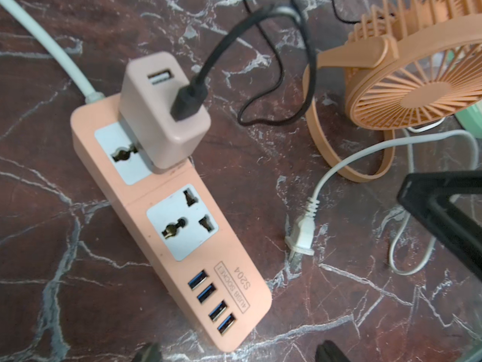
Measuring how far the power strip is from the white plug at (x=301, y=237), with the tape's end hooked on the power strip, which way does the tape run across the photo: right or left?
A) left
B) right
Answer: B) right
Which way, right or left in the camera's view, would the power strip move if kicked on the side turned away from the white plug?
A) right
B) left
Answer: A) right
